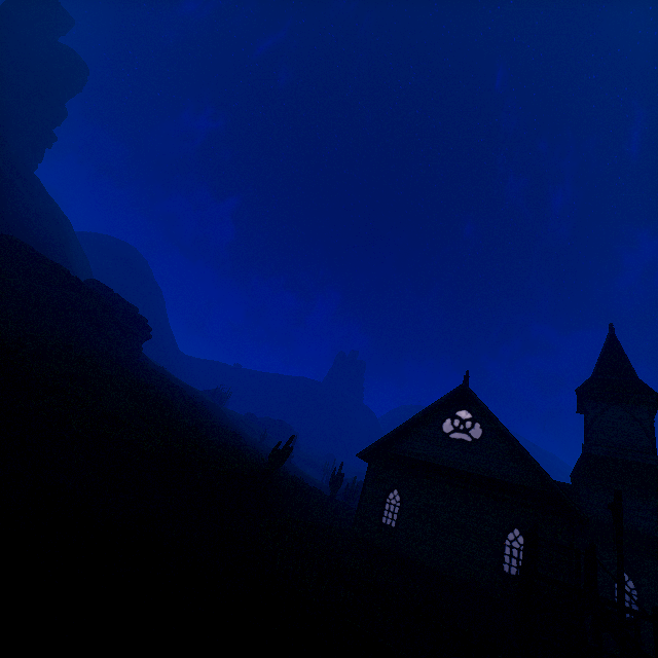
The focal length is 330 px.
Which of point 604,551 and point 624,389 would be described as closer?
point 604,551

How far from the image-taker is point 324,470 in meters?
66.9

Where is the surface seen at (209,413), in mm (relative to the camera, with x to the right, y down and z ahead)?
(-14654, 10377, 40250)

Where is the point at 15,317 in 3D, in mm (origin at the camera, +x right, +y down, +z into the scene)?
(-20845, -787, 21906)

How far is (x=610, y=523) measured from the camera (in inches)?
695

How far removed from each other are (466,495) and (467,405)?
15.5 ft

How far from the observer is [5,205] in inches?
1678

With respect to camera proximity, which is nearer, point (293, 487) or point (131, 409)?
point (131, 409)

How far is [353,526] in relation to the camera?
1870 centimetres

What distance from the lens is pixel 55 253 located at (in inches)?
1911

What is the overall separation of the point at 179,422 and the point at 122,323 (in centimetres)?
2110

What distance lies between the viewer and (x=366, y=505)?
19.0 meters

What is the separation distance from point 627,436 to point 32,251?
5004cm

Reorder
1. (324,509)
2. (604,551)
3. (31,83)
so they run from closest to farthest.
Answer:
(604,551), (324,509), (31,83)

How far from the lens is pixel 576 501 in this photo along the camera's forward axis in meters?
18.8

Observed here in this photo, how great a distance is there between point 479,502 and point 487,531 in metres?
1.22

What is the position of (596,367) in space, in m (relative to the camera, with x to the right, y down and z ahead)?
(18.47, 2.66, 22.69)

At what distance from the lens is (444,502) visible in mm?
16984

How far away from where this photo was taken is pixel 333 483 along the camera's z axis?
31.8 meters

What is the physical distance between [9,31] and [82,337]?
63556mm

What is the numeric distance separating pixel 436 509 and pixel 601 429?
40.0ft

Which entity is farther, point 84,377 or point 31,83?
point 31,83

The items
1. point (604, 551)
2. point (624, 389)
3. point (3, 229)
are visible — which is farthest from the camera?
point (3, 229)
